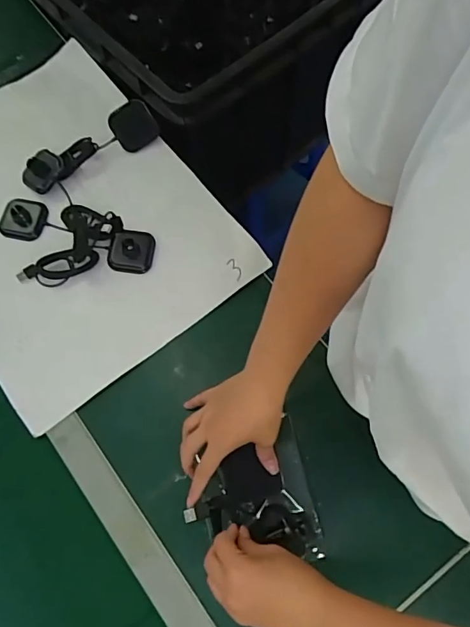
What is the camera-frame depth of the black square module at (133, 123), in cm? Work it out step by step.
Edge pixels: (120, 107), (147, 146)
Physical size across the view ≈ 6.9 cm
Apparent size = √((147 - 120)² + (146 - 107)²) = 47 px
Focal length ≈ 480 px
Distance = focal length × physical size / apparent size = 480 × 6.9 / 47 = 70.5 cm
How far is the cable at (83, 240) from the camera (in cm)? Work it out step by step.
Edge pixels: (17, 278), (120, 218)
Physical size across the view ≈ 15.9 cm
Apparent size = √((120 - 17)² + (278 - 218)²) = 119 px
Distance = focal length × physical size / apparent size = 480 × 15.9 / 119 = 64.1 cm
